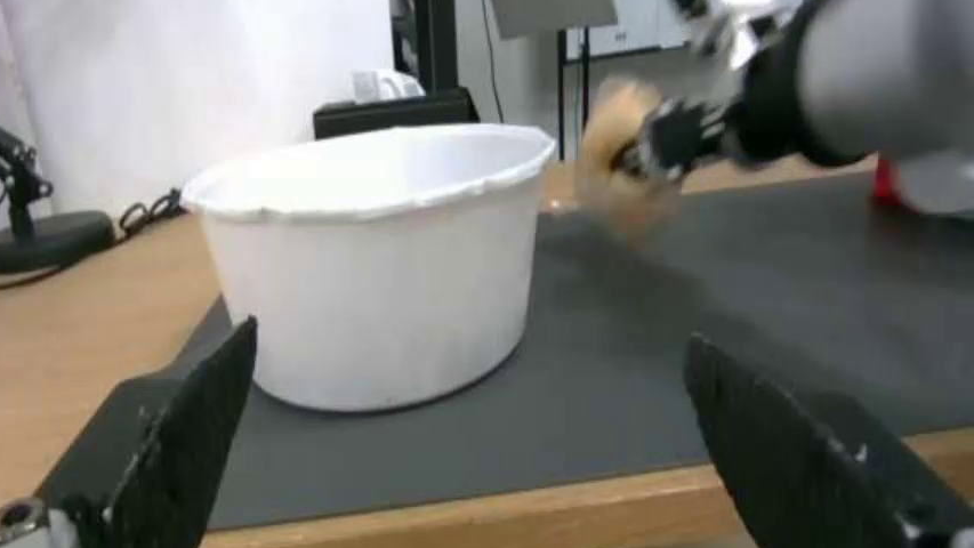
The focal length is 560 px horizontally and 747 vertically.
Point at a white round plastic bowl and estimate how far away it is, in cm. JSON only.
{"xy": [375, 250], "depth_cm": 27.9}
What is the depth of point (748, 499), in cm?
10.7
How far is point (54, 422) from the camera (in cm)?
35.9
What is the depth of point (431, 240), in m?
0.285
